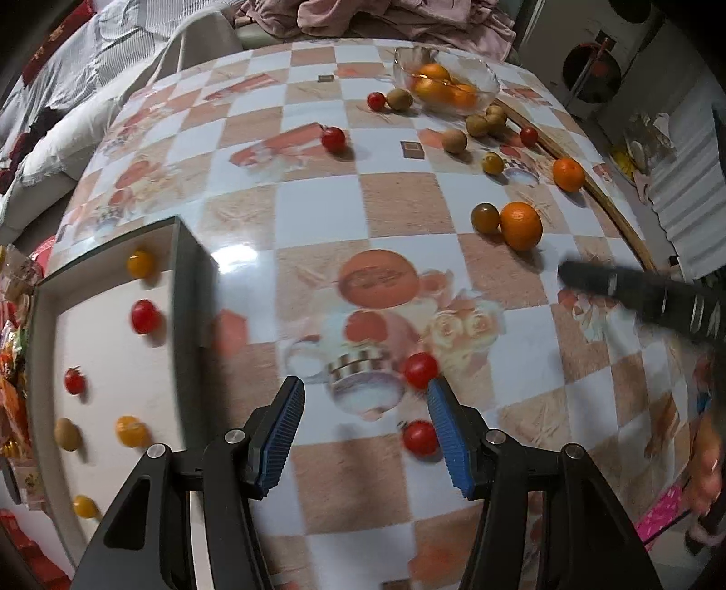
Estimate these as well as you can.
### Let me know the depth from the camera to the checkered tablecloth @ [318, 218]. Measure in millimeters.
It's about 193 mm away.

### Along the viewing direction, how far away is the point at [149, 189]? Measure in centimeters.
Depth: 19.7 cm.

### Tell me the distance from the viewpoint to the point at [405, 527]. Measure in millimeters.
The camera is 134 mm from the point at [405, 527].

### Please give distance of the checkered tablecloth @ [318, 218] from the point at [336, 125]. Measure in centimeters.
roughly 11.8 cm

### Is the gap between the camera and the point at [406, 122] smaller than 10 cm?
nope

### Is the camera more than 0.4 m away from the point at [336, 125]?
nope

